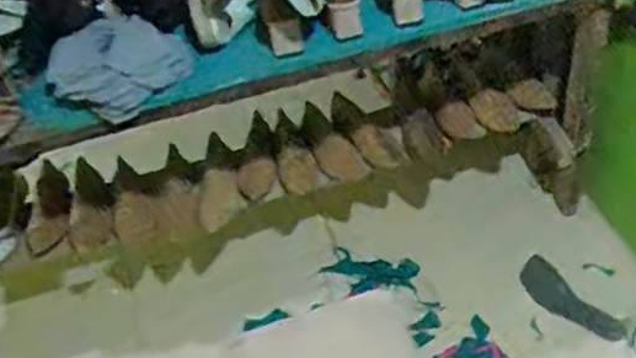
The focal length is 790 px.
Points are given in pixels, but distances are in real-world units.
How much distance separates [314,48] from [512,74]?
52.9 centimetres

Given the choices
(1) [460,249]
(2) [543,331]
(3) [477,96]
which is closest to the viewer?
(2) [543,331]

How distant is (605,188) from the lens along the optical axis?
1652 millimetres

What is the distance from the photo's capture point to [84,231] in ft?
5.13

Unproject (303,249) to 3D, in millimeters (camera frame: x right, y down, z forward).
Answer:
(-34, 164, 1849)

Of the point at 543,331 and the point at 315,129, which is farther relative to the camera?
the point at 315,129

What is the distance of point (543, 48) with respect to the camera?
5.008ft

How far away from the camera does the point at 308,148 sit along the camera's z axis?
5.592 feet

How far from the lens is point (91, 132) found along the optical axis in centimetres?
121.4

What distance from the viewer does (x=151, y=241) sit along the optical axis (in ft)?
5.37

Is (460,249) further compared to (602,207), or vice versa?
(460,249)

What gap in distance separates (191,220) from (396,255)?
528 mm

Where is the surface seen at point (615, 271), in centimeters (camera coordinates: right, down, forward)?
(64.8, 20.1, 167.9)

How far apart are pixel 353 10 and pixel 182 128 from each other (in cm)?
52.8

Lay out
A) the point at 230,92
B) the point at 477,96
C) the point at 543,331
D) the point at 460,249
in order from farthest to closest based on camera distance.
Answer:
1. the point at 460,249
2. the point at 477,96
3. the point at 543,331
4. the point at 230,92

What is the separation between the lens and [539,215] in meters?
1.77

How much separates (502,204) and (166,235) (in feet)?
2.47

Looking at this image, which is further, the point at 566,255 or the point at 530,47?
the point at 566,255

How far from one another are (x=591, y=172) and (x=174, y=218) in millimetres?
877

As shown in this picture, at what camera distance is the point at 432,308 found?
1.64m

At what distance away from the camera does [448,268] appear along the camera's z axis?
1.86 metres

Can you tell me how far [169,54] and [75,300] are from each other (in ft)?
2.46

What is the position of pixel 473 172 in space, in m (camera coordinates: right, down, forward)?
(0.351, -0.014, 1.767)
